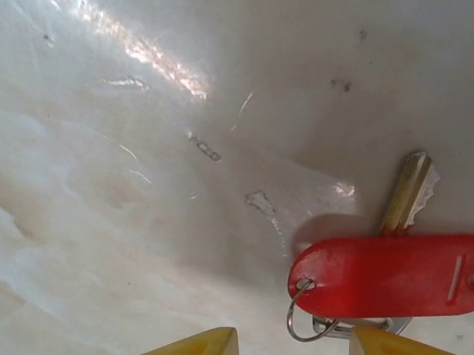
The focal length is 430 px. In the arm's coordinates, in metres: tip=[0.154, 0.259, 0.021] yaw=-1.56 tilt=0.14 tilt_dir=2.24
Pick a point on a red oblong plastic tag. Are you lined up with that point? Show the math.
Red oblong plastic tag: pixel (400, 276)
Where the gripper would land: (296, 326)
Error right in the image ≈ 0.022 m
Error up in the image ≈ 0.013 m
Image right, in the arm's axes = (cos(yaw), sin(yaw)) = (cos(-1.56), sin(-1.56)) = (0.011, -1.000)
Image up, in the arm's axes = (-sin(yaw), cos(yaw)) = (1.000, 0.011)
Move = error right × image right + error up × image up = 0.022 × (0.011, -1.000) + 0.013 × (1.000, 0.011) = (0.013, -0.022) m
Goal = tip + move = (0.154, 0.259) + (0.013, -0.022) = (0.167, 0.237) m
Length of the move = √(0.013² + (-0.022)²) = 0.026 m
Lined up (within 0.02 m)? 0.026 ≥ 0.02, so no
